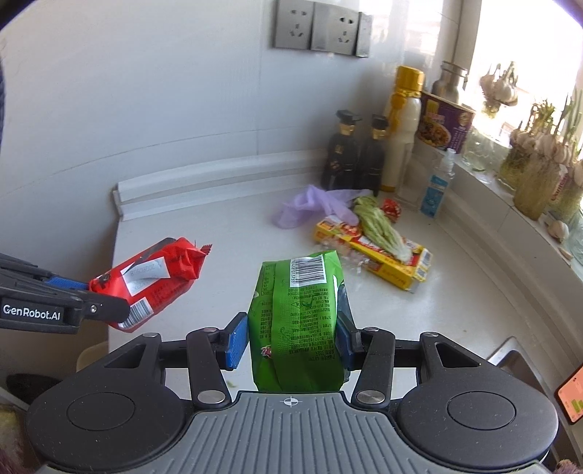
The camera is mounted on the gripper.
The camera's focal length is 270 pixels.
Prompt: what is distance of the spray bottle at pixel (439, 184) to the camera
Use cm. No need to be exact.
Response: Roughly 42 cm from the viewpoint.

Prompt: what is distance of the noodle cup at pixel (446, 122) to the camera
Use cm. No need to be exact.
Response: Roughly 42 cm from the viewpoint.

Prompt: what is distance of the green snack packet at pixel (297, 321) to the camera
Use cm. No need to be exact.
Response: Roughly 12 cm from the viewpoint.

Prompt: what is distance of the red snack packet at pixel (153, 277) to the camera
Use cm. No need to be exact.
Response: Roughly 19 cm from the viewpoint.

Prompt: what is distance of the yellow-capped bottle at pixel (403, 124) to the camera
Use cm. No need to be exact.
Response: Roughly 42 cm from the viewpoint.

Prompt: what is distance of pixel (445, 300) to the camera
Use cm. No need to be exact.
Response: Roughly 33 cm from the viewpoint.

